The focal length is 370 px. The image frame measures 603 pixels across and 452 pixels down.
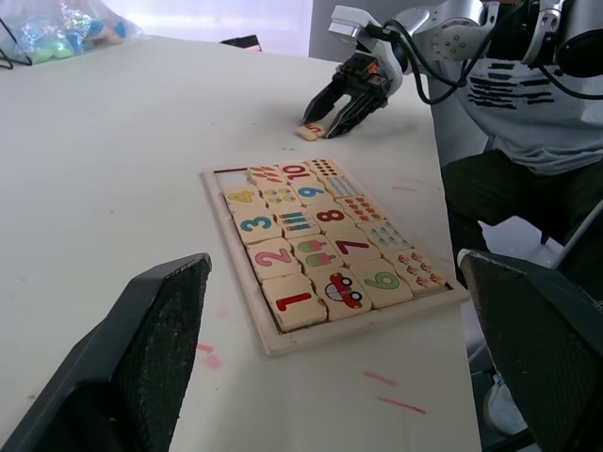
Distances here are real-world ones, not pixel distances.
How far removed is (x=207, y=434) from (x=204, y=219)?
0.152 metres

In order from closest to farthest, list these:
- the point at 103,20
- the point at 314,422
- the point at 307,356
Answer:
1. the point at 314,422
2. the point at 307,356
3. the point at 103,20

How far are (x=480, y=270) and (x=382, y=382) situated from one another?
0.105m

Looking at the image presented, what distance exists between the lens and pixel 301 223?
0.269 meters

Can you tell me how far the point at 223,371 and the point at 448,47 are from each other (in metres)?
0.413

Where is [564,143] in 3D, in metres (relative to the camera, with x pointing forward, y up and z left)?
(0.855, 0.193, -0.618)

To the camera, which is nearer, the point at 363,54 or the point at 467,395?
the point at 467,395

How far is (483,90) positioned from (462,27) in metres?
0.648

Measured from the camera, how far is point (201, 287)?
9.3 cm

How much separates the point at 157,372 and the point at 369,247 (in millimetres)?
199

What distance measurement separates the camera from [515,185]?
996mm

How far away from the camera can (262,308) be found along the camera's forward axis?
0.202m

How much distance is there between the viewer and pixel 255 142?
39.1 cm

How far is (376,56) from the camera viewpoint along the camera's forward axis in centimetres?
40.4

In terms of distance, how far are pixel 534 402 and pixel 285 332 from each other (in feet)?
0.435

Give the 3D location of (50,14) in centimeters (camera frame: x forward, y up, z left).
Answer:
(56.8, 32.9, 39.0)

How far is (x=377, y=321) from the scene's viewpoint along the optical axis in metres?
0.202

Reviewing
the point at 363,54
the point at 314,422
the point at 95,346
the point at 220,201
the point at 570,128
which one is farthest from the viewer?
the point at 570,128

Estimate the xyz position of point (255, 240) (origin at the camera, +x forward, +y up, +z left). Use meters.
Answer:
(0.246, -0.010, 0.030)

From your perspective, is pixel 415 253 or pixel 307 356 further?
pixel 415 253

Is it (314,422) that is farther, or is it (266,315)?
(266,315)

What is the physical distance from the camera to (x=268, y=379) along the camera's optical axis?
172 millimetres

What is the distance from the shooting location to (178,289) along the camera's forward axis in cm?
7.8
